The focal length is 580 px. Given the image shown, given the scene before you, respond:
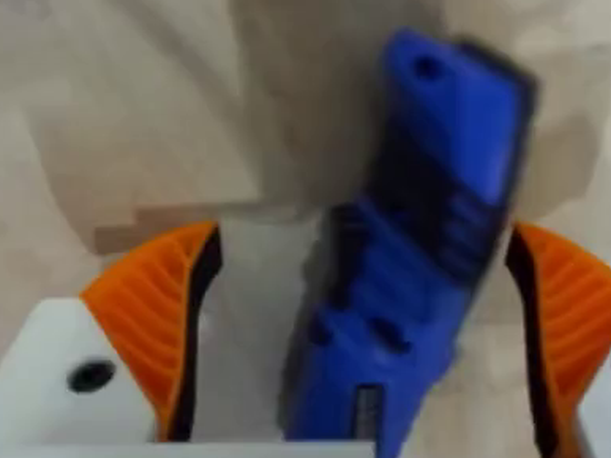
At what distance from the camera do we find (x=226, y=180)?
226 mm

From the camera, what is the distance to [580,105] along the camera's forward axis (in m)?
0.220

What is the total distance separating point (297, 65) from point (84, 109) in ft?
0.245

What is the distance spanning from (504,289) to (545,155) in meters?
0.075

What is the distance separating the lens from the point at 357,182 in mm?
230

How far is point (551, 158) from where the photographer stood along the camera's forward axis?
23.4 centimetres

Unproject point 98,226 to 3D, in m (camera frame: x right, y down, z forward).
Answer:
(-0.080, -0.001, 0.233)

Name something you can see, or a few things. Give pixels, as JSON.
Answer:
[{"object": "screwdriver", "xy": [416, 250]}]

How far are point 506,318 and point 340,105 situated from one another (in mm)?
150

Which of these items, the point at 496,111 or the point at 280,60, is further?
the point at 280,60

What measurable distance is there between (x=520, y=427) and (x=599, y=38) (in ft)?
0.805

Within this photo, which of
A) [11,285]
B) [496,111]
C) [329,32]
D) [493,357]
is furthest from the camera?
[493,357]

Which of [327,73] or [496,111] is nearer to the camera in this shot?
[496,111]

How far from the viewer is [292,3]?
0.190 m

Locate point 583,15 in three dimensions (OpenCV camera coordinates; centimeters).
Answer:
(9.9, -7.6, 19.8)

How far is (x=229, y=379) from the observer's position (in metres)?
0.293

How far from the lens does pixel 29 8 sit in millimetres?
184

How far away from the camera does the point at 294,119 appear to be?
0.700 feet
